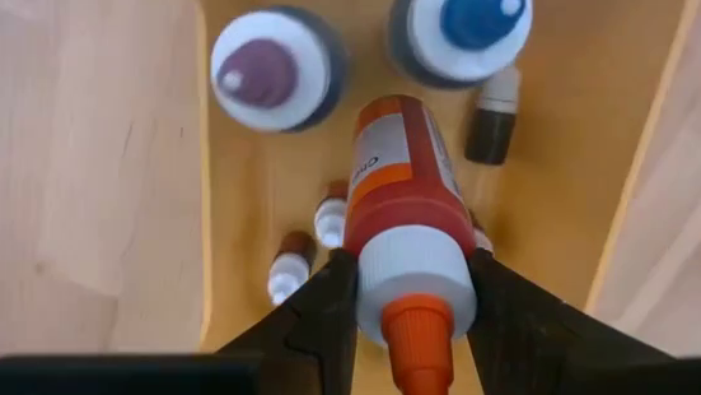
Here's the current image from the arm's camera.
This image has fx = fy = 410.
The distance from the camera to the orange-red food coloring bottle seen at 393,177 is 106 millimetres.
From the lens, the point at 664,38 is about 110 millimetres away.
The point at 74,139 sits 203 millimetres from the camera.
